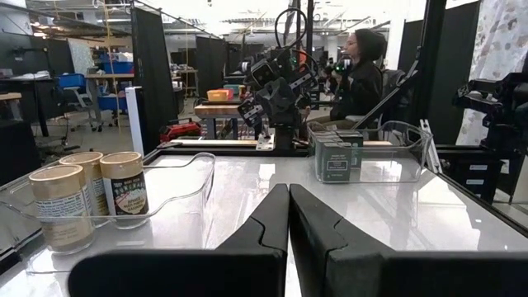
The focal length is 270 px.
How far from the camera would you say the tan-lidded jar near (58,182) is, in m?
0.34 m.
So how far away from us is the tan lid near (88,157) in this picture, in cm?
I'd estimate 42 cm.
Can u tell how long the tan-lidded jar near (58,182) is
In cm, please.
Maybe 12 cm.
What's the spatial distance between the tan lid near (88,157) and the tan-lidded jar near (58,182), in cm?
About 8 cm.
